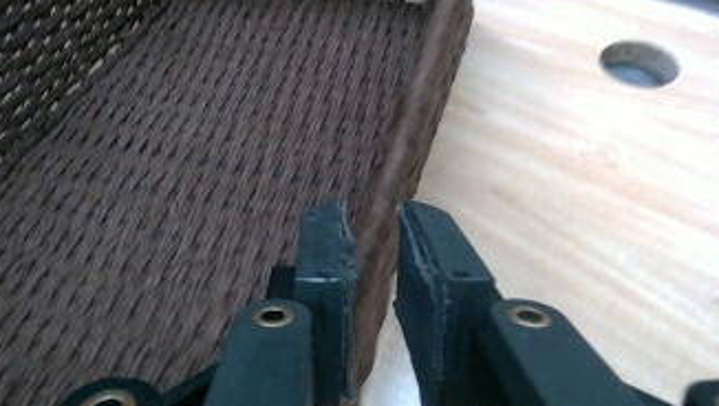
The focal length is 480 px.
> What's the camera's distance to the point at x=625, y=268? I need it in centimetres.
25.0 cm.
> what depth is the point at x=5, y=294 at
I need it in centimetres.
24.2 cm.
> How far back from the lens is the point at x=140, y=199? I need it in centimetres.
27.8 cm.
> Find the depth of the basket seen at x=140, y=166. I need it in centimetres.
29.3 cm.
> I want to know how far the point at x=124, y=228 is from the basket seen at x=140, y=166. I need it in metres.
0.047 m.
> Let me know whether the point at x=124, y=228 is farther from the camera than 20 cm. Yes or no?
Yes.
